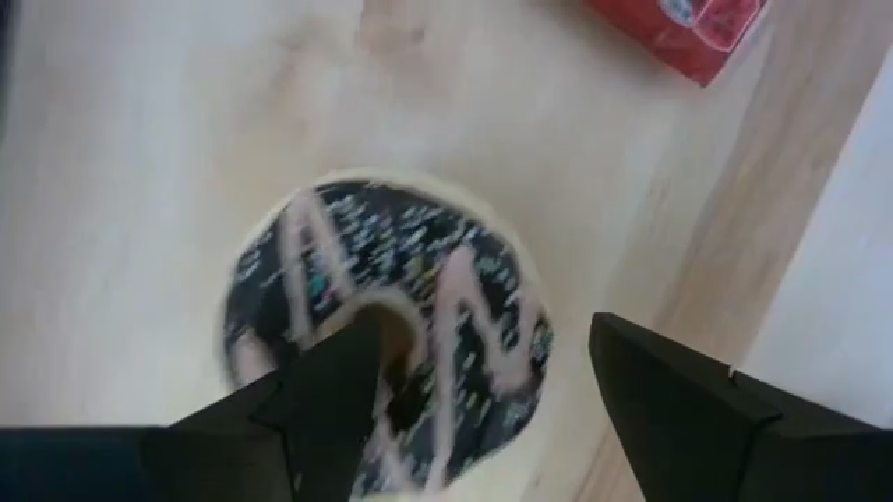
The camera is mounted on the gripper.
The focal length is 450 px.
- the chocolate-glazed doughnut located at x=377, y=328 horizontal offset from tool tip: Left by 1.0 inches.
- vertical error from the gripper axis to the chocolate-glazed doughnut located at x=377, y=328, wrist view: Up by 0.3 inches.
